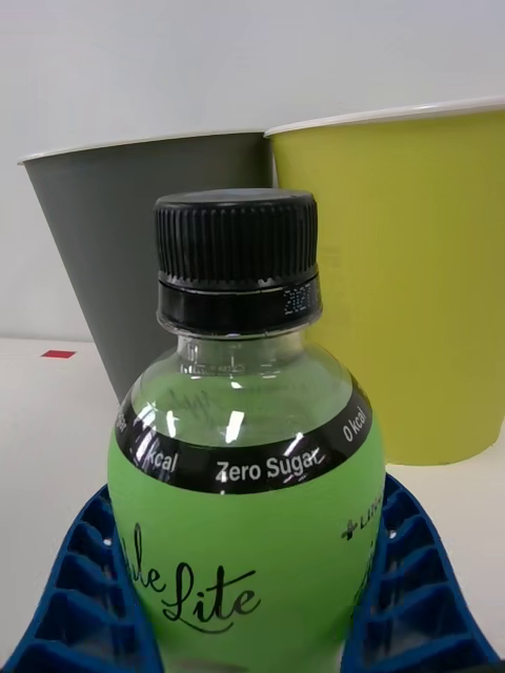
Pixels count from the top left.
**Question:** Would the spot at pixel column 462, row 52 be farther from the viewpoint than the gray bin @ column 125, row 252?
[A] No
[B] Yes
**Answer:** B

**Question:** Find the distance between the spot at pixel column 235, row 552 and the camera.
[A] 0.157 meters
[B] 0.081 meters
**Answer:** B

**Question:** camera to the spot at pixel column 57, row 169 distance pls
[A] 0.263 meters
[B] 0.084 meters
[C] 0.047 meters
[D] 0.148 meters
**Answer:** A

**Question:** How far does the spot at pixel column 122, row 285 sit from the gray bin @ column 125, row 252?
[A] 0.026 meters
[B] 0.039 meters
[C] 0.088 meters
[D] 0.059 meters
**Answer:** A

